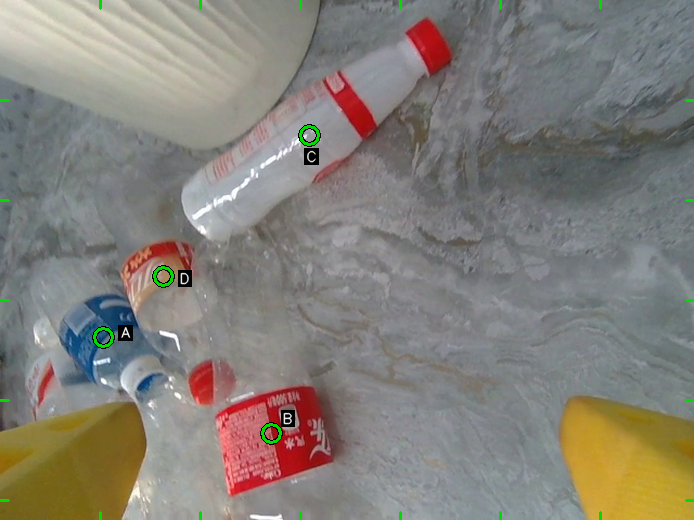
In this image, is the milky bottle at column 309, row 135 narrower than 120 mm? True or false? True
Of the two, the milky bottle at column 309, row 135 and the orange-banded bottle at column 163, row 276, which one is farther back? The orange-banded bottle
